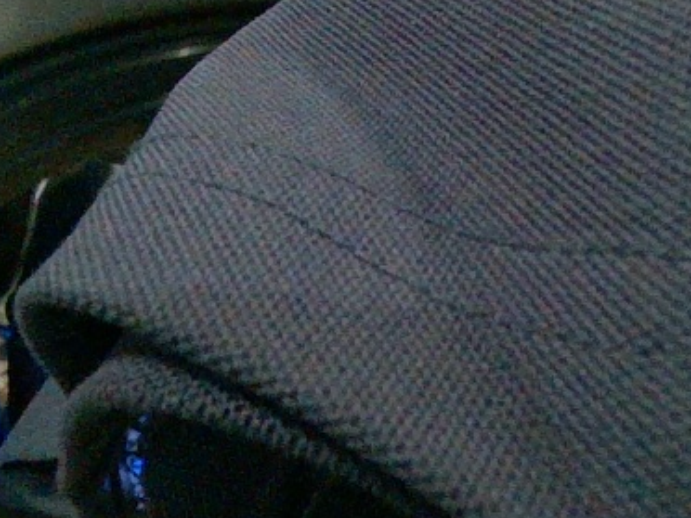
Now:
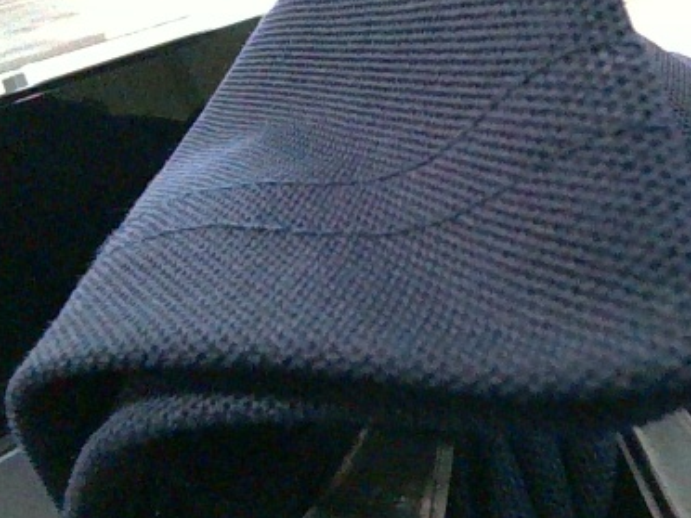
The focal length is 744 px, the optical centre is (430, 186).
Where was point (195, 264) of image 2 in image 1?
moved
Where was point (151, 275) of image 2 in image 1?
moved
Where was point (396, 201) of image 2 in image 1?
moved
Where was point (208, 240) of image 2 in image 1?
moved
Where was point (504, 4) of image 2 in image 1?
moved
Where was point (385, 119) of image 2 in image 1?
moved
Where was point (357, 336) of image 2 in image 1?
moved
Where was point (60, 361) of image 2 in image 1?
on the gripper
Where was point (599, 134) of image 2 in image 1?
moved
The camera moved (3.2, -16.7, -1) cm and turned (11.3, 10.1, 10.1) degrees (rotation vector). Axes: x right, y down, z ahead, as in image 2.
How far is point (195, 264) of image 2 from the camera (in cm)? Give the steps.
In image 1: it moved, so can't triangulate
Depth ~ 6.5 cm
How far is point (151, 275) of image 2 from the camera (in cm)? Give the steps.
In image 1: it moved, so can't triangulate
Depth ~ 6.6 cm
